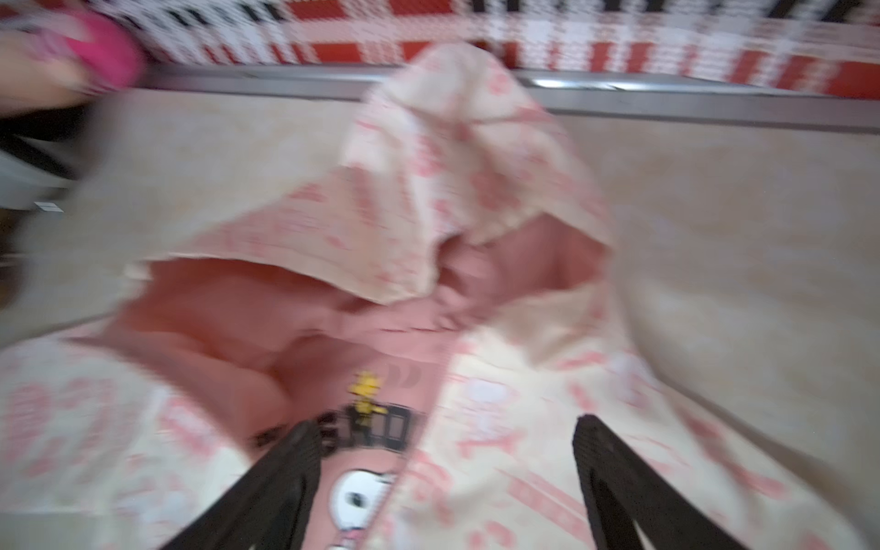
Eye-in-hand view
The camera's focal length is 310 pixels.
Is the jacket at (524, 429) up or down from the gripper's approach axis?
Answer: It's down.
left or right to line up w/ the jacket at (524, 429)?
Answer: From what I can see, right.
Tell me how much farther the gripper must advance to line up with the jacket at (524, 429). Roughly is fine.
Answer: The jacket at (524, 429) is 7 centimetres ahead.
